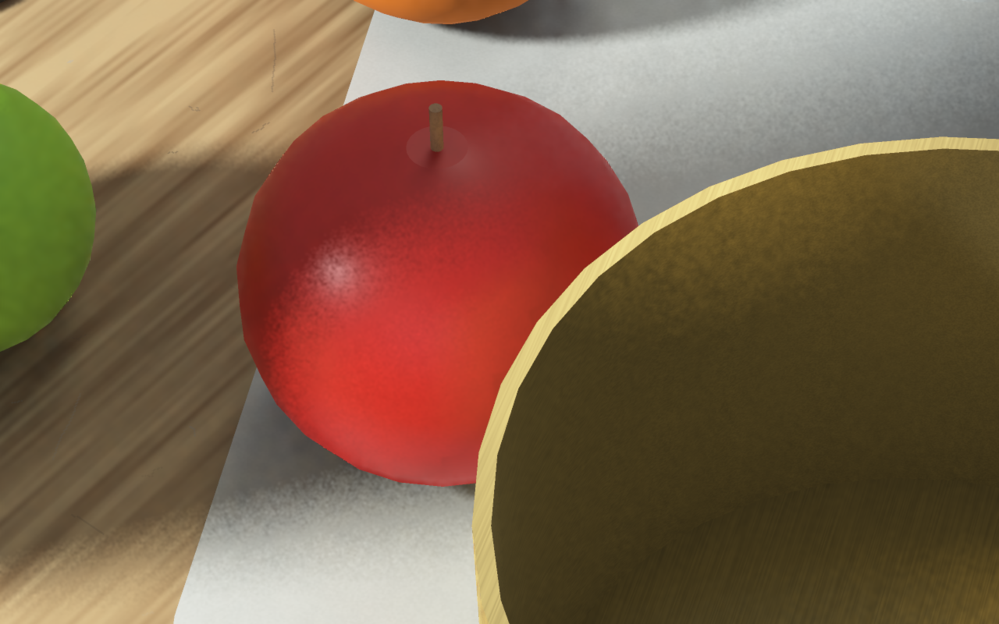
Estimate depth: the spot at pixel x=332, y=409.
=> Approximately 48.9 cm.
Are the camera and the spot at pixel x=281, y=219 separated by more than 60 cm? (Y/N)
=> N
So how far away from us is the spot at pixel x=908, y=565 in this picture?
=> Its depth is about 50.8 cm.
How far back from the lens is the spot at pixel x=12, y=175?
=> The camera is 51.9 cm from the spot at pixel x=12, y=175.
Looking at this photo, what's the depth of the spot at pixel x=688, y=299?
=> Approximately 46.3 cm.
Give me the range from the camera to the spot at pixel x=927, y=373.
=> About 50.0 cm.
